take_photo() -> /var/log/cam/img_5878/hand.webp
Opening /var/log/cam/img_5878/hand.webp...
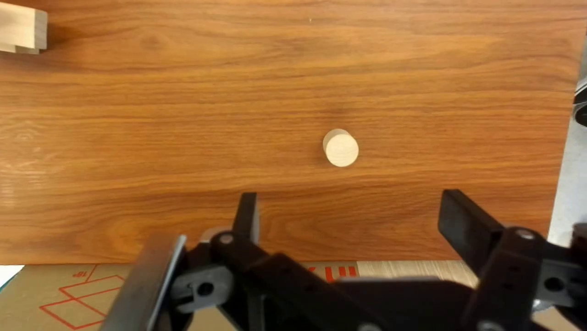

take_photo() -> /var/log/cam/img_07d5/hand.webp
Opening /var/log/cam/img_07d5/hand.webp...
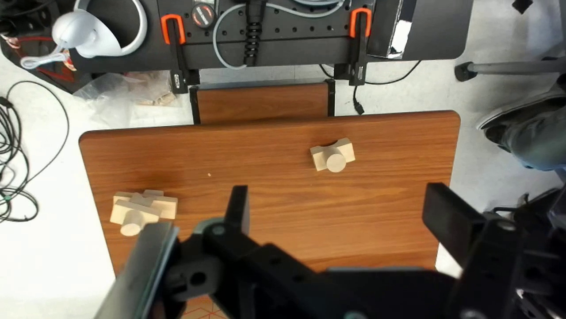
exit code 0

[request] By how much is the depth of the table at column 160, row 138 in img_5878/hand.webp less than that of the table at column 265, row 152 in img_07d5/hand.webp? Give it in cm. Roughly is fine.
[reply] 19 cm
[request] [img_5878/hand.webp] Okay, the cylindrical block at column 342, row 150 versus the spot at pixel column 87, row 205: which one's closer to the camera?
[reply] the cylindrical block at column 342, row 150
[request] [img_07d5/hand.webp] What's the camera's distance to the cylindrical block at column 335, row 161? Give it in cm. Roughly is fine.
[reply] 50 cm
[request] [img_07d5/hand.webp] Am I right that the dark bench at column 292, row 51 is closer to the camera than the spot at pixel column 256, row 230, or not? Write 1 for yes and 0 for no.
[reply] 1
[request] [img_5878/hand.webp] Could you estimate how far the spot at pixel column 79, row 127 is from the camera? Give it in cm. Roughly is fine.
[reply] 34 cm
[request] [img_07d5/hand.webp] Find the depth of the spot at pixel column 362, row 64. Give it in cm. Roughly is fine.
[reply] 49 cm
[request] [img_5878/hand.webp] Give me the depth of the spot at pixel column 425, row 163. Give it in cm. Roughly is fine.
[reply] 34 cm
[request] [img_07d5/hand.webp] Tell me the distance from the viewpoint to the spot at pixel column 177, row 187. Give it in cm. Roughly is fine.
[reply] 54 cm
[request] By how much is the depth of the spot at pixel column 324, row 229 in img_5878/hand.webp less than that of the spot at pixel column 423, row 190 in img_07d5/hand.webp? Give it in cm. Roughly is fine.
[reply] 21 cm
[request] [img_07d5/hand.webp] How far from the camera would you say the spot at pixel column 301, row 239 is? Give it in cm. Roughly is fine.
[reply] 59 cm
